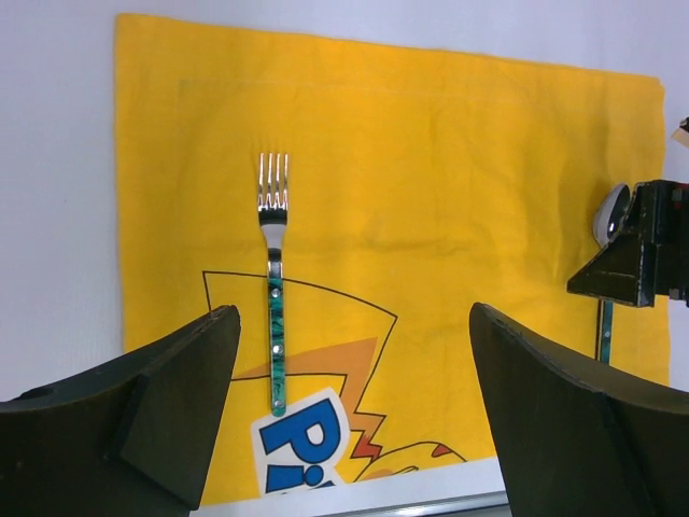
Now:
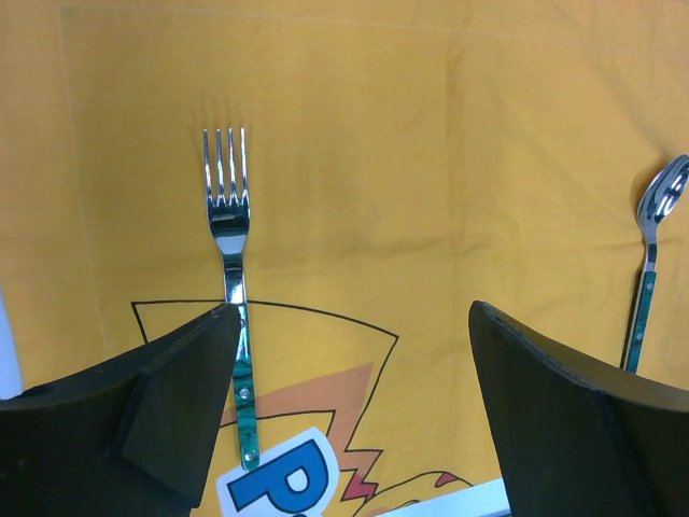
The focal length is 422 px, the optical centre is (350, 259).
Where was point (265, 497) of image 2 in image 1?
[288, 444]
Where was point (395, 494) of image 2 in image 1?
[397, 458]
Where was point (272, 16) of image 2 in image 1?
[308, 85]
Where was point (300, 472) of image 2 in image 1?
[318, 426]
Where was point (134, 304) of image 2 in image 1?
[204, 272]
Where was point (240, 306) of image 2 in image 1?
[278, 281]
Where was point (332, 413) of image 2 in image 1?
[344, 376]
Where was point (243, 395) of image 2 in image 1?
[276, 351]
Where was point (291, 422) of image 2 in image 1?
[311, 381]
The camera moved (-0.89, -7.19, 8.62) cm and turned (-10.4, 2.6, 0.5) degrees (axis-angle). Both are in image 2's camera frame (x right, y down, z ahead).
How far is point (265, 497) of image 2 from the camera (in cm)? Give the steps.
In image 1: (288, 444)
Lens distortion: small
Without the rotation = (288, 444) rotated by (10.4, -2.6, -0.5) degrees = (274, 360)
Parallax in y = 360 - 497 = -137 px
Pixels from centre = 360 - 259 = 101 px
Depth = (focal length · move down - pixels from centre · move ahead) / parallax = (422 · (-7.19) - 101 · 8.62) / (-137) = (-3034.18 - 870.62) / (-137) = -3904.8 / (-137) = 28.5 cm
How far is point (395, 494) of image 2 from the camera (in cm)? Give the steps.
In image 1: (397, 458)
Lens distortion: small
Without the rotation = (397, 458) rotated by (10.4, -2.6, -0.5) degrees = (377, 370)
Parallax in y = 370 - 494 = -124 px
Pixels from centre = 370 - 259 = 111 px
Depth = (focal length · move down - pixels from centre · move ahead) / parallax = (422 · (-7.19) - 111 · 8.62) / (-124) = (-3034.18 - 956.82) / (-124) = -3991 / (-124) = 32.2 cm
